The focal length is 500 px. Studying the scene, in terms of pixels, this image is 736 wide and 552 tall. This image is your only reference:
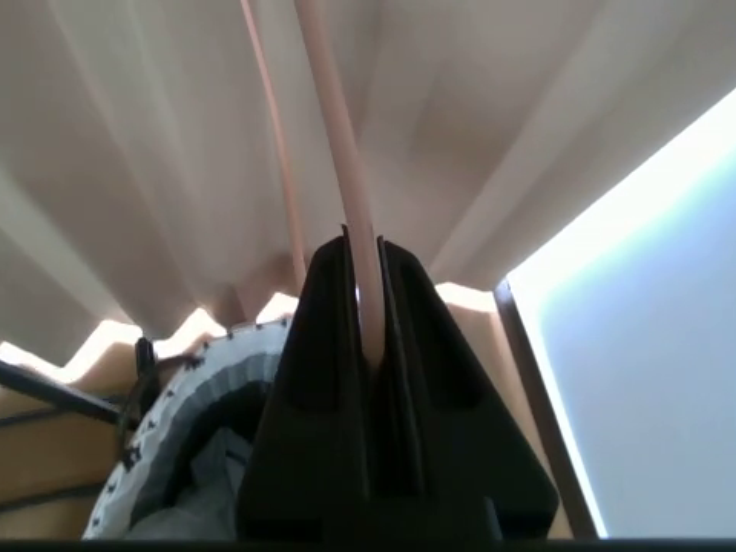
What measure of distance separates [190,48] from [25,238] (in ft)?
1.002

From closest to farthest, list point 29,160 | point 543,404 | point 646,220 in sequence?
point 29,160 < point 646,220 < point 543,404

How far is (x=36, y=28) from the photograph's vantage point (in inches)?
12.03

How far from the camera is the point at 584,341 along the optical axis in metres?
0.901

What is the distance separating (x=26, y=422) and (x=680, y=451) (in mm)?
1088

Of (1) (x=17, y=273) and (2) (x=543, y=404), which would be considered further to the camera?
(2) (x=543, y=404)

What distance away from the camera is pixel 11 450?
855 mm

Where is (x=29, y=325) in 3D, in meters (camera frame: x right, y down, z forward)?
(-0.504, 0.074, 0.697)

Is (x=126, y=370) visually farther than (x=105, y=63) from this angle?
Yes

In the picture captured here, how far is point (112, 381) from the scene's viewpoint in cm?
92.6

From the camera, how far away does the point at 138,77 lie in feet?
1.221

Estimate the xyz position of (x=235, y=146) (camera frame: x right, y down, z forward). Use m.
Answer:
(-0.132, -0.129, 0.485)

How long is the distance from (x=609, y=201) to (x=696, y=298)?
0.191 m

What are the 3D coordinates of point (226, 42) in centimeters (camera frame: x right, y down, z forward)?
(-10.9, -17.9, 37.2)

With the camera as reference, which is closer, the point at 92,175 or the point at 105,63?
the point at 105,63

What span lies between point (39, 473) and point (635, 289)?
1.059 m

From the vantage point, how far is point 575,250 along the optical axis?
88.6 cm

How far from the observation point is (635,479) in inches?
32.76

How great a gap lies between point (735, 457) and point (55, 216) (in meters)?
0.863

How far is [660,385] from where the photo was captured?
0.765 m

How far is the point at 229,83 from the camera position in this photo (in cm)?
41.0

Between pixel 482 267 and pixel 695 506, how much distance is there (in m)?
0.515

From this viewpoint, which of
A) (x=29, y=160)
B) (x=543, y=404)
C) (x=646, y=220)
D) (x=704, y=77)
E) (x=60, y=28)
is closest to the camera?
(x=60, y=28)
